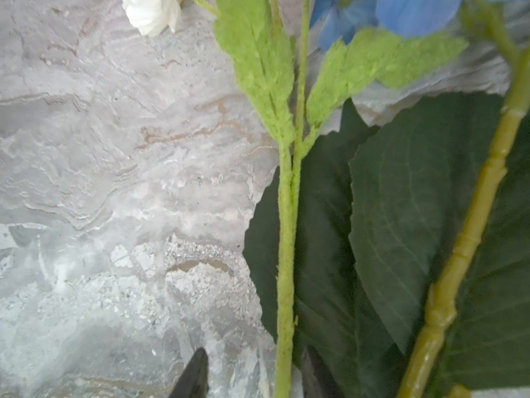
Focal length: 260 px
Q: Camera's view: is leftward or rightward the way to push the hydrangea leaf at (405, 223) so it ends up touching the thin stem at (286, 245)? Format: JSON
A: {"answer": "leftward"}
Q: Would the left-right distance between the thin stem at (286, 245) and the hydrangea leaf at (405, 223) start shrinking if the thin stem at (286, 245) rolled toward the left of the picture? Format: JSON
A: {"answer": "no"}
